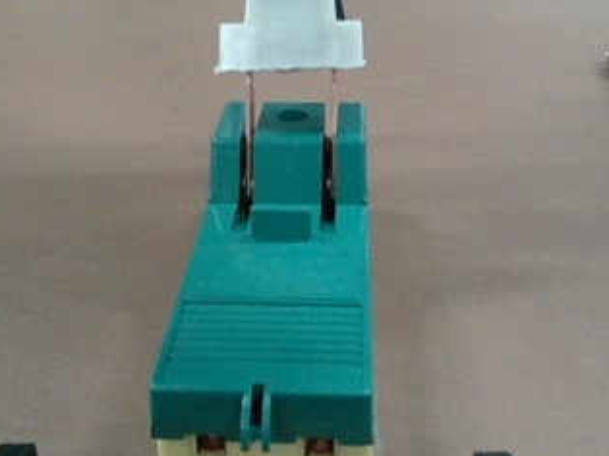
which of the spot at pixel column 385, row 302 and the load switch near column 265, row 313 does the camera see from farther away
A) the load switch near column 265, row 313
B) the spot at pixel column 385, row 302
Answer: B
